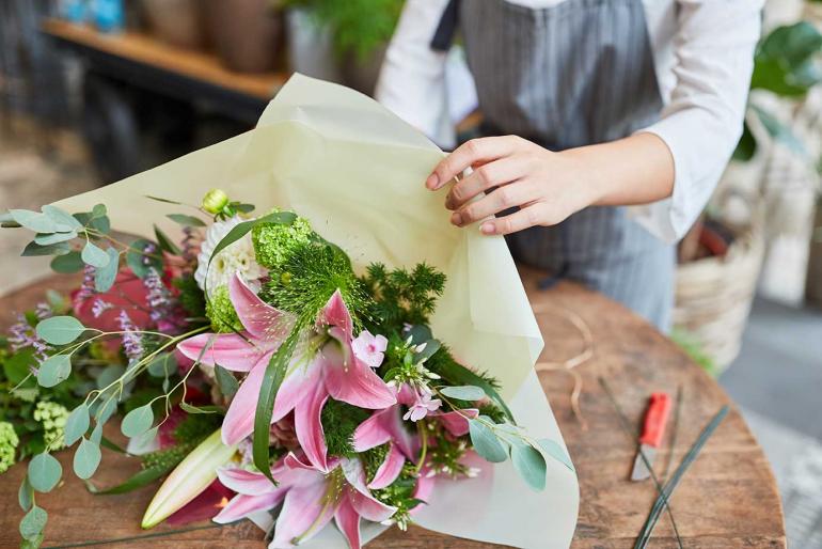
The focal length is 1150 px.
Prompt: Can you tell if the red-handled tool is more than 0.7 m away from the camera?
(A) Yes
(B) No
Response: A

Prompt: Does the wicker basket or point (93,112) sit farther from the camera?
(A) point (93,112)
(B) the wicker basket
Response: A

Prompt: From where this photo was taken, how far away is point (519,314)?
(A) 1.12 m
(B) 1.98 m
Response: A

